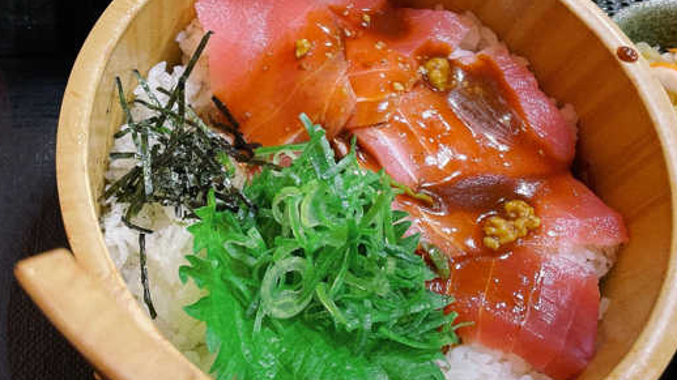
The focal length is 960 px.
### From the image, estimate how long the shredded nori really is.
around 0.101 m

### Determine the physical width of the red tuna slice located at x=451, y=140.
around 0.033 m

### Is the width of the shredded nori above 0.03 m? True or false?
true

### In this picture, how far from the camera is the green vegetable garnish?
around 0.302 m

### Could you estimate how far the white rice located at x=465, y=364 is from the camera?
around 0.315 m

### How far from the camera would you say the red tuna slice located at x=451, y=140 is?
around 0.350 m

